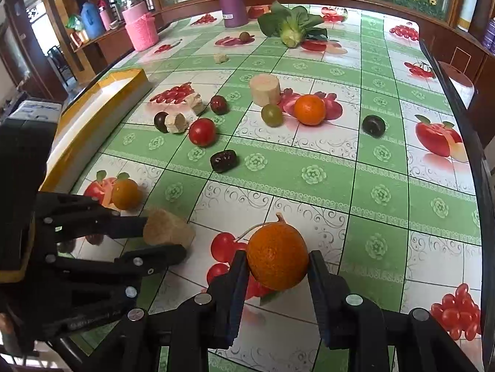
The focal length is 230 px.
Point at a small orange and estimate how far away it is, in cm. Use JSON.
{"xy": [309, 107], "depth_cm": 22.2}
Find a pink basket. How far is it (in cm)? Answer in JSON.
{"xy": [141, 31], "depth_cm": 40.0}
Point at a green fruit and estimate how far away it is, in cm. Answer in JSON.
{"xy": [272, 114], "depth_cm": 23.0}
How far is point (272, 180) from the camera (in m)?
0.208
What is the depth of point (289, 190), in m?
0.202
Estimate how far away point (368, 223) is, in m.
0.182
